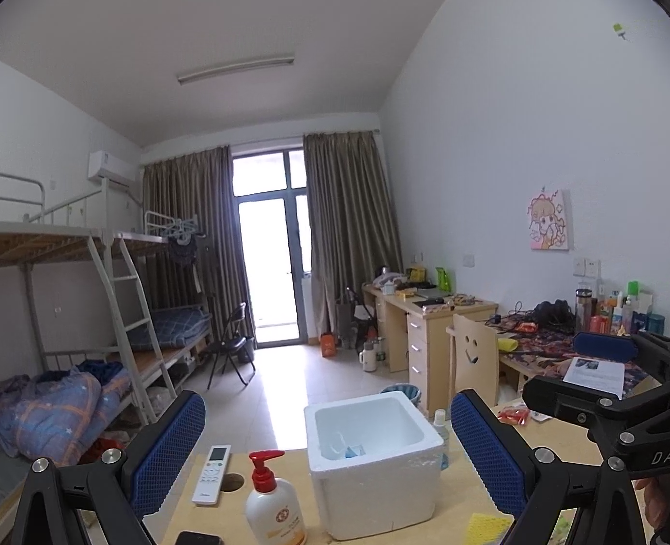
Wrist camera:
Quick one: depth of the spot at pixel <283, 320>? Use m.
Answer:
3.88 meters
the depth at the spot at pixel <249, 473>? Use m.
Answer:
0.48 meters
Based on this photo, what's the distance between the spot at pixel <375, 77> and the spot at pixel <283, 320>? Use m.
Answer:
3.27 meters
